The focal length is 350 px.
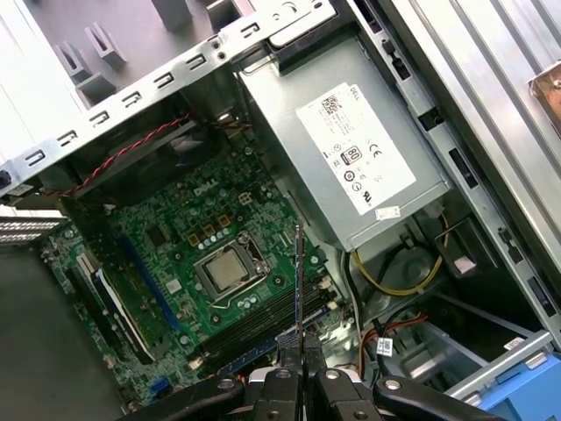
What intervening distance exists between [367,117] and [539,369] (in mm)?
185

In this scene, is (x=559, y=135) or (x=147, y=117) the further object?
(x=559, y=135)

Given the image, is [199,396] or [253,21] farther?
[253,21]

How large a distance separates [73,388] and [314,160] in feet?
0.945

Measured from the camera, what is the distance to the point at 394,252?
368 millimetres

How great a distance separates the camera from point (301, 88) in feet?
0.724

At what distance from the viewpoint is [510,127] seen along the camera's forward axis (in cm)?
20.3

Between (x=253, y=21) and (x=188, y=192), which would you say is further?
(x=188, y=192)

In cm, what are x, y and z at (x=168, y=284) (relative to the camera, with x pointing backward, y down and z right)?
(-35.6, 7.2, -11.3)

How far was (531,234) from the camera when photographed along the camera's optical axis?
0.202 m

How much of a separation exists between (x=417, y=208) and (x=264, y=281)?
0.613 ft

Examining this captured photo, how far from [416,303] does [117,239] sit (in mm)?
310

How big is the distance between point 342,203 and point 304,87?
77 millimetres

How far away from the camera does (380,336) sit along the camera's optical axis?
1.020ft

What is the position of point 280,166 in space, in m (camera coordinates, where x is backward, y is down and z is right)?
(-0.314, -0.043, 0.002)

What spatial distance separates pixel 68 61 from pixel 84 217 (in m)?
0.175

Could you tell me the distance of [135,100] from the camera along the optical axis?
0.204 metres

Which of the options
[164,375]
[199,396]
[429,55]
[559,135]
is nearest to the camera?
[199,396]

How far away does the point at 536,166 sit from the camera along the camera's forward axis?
0.202 m

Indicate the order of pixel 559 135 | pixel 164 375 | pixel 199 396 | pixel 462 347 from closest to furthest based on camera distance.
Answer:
pixel 199 396 < pixel 462 347 < pixel 164 375 < pixel 559 135

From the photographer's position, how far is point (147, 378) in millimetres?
351

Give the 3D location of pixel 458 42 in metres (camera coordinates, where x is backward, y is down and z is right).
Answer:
(-0.206, -0.102, 0.107)

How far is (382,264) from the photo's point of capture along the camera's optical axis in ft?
1.208
